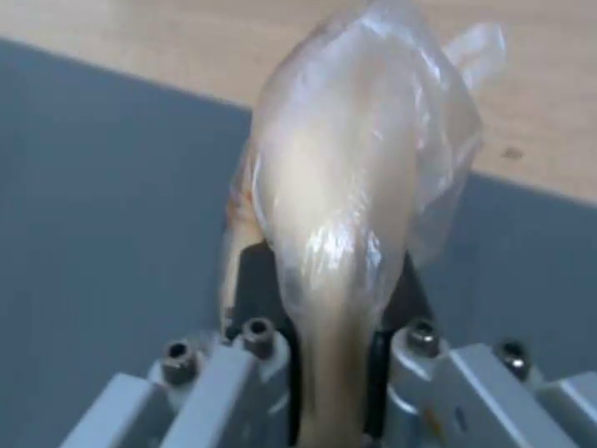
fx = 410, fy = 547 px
* **true distance the surface at <100, 155> to the surface at <17, 402>:** 10 centimeters
* **farther from viewpoint the surface at <100, 155> vs the surface at <448, 280>:** The surface at <100, 155>
* **the surface at <561, 194> camera distance:** 16 centimeters
